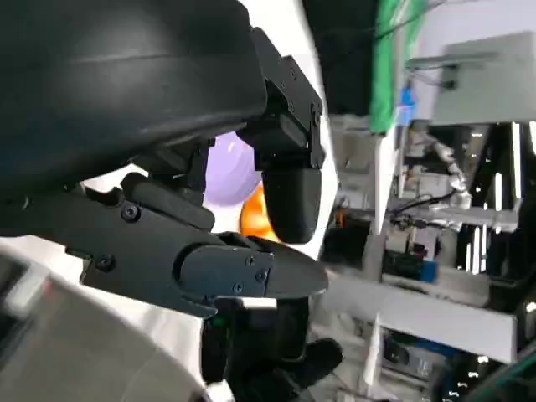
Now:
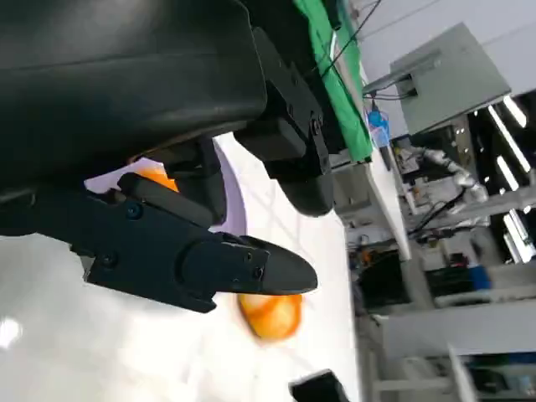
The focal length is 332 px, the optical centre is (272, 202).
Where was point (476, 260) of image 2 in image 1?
[433, 255]
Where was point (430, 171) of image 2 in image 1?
[432, 163]
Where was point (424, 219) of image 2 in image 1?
[406, 204]
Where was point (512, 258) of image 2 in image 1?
[464, 266]
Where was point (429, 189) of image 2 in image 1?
[422, 179]
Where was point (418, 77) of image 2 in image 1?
[466, 71]
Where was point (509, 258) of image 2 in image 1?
[462, 265]
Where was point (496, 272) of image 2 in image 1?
[444, 272]
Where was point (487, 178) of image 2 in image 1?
[478, 189]
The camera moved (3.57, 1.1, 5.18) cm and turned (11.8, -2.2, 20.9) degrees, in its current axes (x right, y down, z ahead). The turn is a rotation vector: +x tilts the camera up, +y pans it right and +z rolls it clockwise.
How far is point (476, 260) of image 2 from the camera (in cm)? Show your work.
Match in image 1: (433, 255)
Lens distortion: small
Without the rotation = (433, 255) rotated by (-11.8, 2.2, -20.9) degrees = (477, 260)
Parallax in x = 477 - 476 = 1 px, too small to triangulate
Estimated depth: about 409.9 cm
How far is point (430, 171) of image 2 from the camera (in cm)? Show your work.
Match in image 1: (432, 163)
Lens distortion: small
Without the rotation = (432, 163) rotated by (-11.8, 2.2, -20.9) degrees = (432, 173)
Parallax in x = 432 - 430 = 2 px, too small to triangulate
Estimated depth: about 268.5 cm
